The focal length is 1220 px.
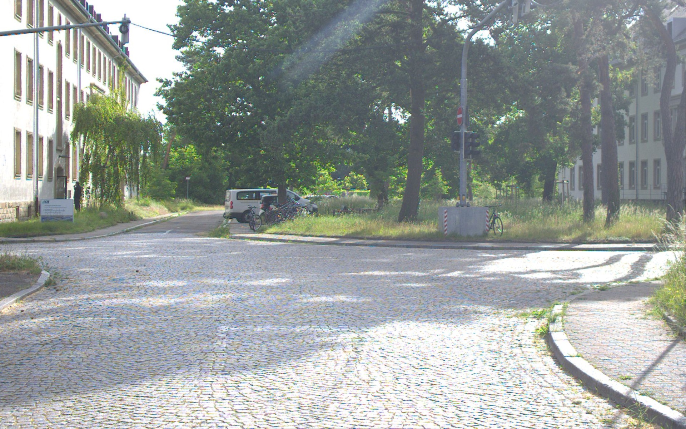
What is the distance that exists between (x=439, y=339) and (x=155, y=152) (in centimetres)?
5609

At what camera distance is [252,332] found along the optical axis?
1341 cm

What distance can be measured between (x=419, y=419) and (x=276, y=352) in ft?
11.4

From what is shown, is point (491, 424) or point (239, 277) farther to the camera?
point (239, 277)

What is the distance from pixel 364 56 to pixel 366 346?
30.8 meters

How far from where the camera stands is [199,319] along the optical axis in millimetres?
14798

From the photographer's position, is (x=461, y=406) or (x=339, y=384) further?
(x=339, y=384)

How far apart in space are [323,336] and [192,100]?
45.5 meters

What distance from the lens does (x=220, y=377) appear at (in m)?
10.1

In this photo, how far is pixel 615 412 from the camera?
9087 millimetres

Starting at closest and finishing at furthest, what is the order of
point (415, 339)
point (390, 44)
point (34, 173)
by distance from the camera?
point (415, 339) < point (390, 44) < point (34, 173)

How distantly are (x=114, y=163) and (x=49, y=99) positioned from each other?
10911mm

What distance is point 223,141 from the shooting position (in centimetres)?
5750

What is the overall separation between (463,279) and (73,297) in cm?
758

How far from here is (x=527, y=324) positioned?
50.7 ft

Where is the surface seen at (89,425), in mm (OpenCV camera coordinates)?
(-1650, 1408, 8053)

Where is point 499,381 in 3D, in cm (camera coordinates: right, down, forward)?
(137, 147, 1055)

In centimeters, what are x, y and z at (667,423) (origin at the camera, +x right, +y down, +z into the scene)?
(222, 144, 829)

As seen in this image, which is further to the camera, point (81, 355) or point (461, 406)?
point (81, 355)

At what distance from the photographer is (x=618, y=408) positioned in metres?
9.30

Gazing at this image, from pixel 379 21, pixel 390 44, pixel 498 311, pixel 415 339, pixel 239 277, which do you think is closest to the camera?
pixel 415 339

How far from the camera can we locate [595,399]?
969 centimetres

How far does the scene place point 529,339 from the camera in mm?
13772
